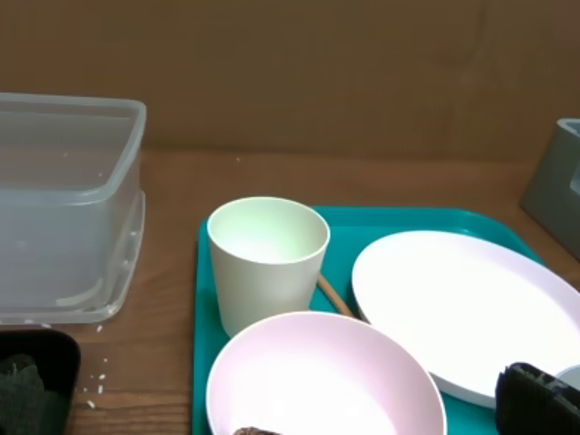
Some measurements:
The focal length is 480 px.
Question: Should the operator aim the camera further left or right to push the white plate seen at (480, 312) out of the frame sooner?
a. left
b. right
Answer: a

Question: If you had to point to where the white plate seen at (480, 312) is, would you point left or right of centre?
a. right
b. left
Answer: a

